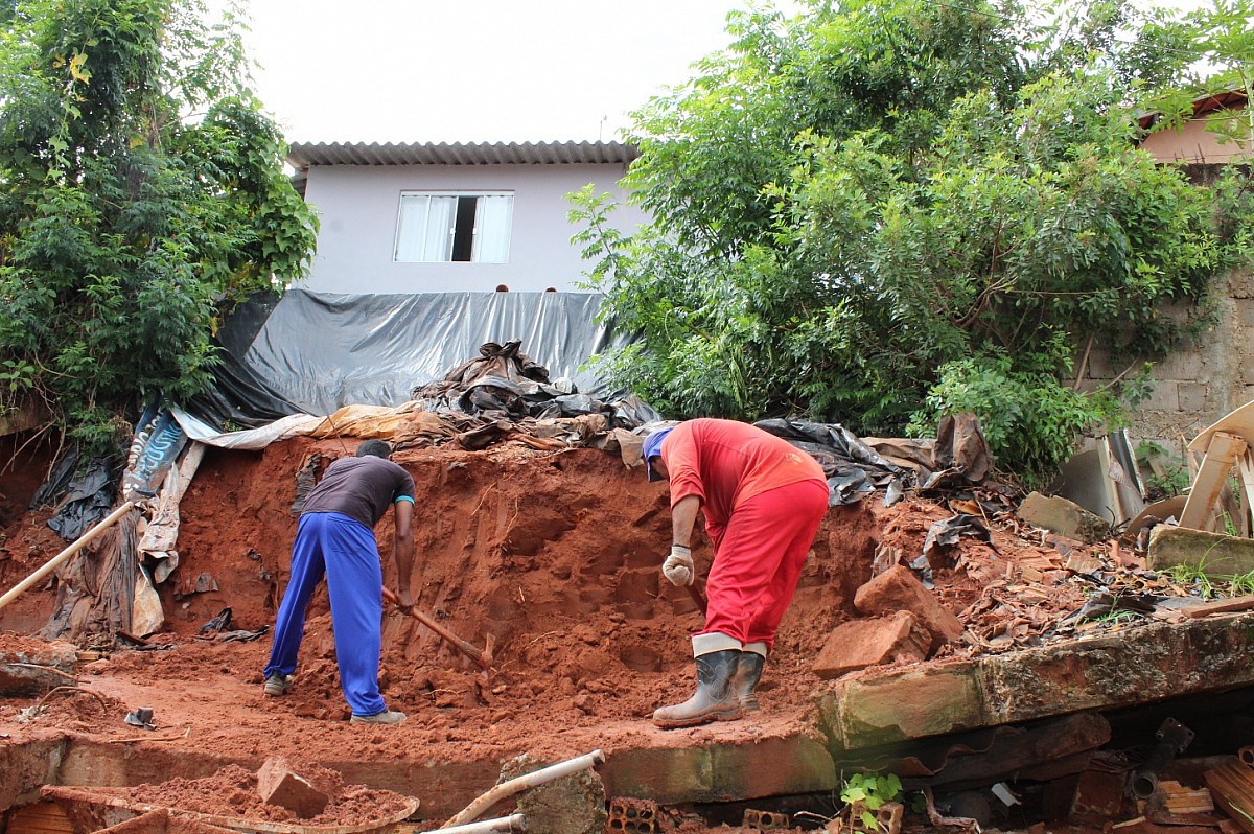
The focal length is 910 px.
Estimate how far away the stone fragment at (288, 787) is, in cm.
342.0
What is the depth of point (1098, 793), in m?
3.62
